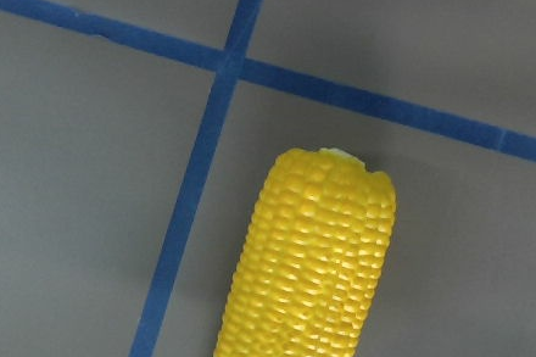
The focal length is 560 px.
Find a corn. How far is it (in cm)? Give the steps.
Location: (320, 229)
Endpoints: (226, 310), (354, 351)
Size in the image = √((354 − 226)² + (351 − 310)²) = 134 px
Actual size ≈ 4.8 cm
Depth = focal length × actual size / size in the image = 560 × 4.8 / 134 = 20.1 cm
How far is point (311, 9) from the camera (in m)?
0.238
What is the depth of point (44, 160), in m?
0.248
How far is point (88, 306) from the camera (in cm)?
24.4
